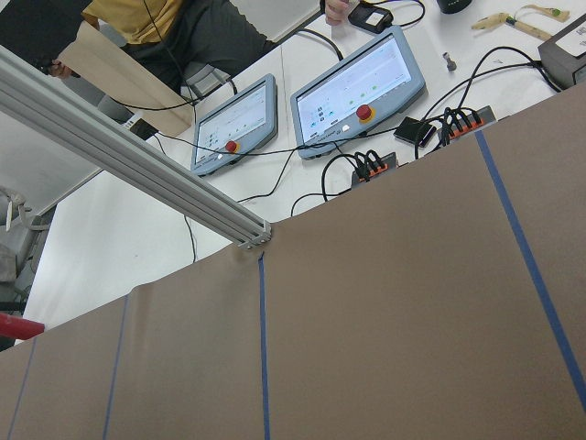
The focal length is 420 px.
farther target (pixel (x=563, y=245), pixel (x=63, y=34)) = Pixel (x=63, y=34).
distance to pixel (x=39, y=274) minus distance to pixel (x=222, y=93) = 10 inches.
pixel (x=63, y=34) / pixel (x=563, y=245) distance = 47 inches.
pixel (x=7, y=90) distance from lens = 18 inches.
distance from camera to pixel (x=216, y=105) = 51 inches.
